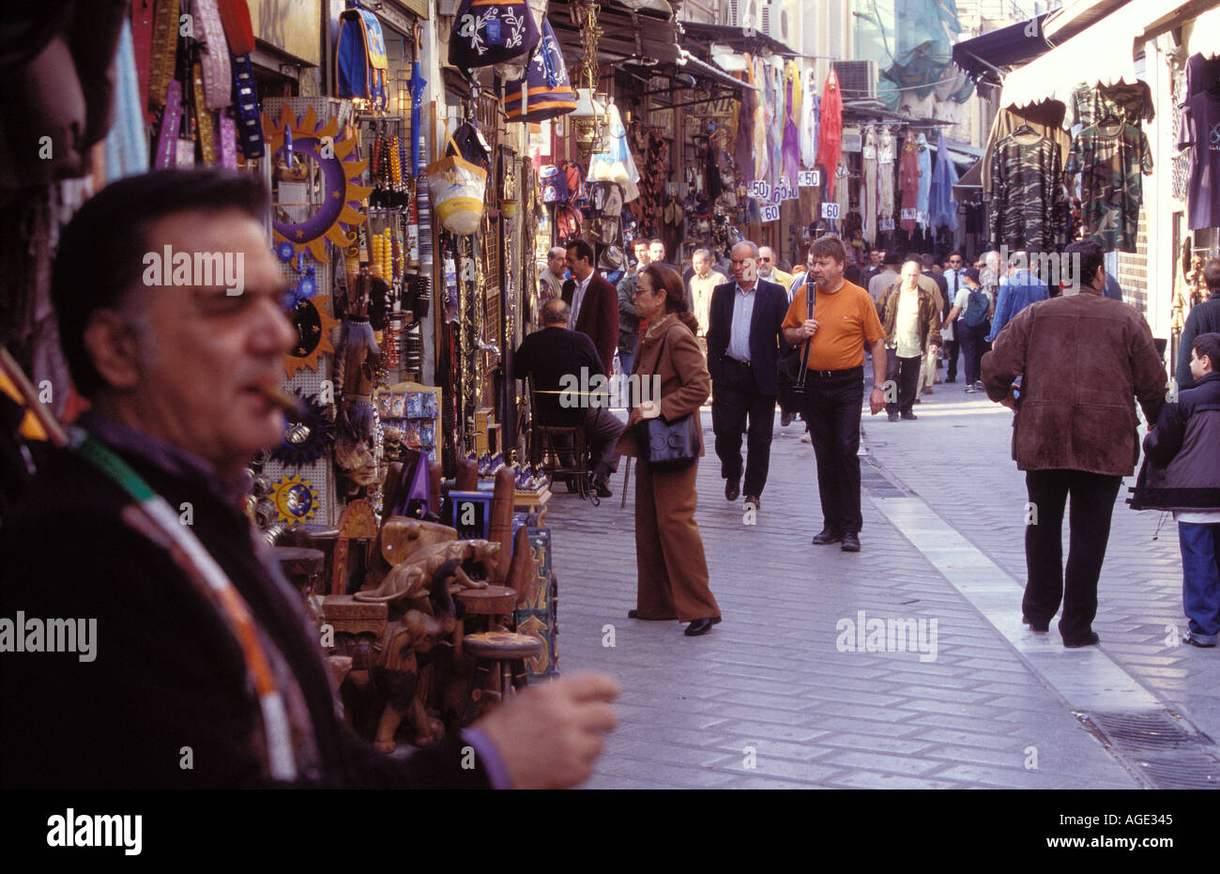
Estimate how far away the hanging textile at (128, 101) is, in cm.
290.0
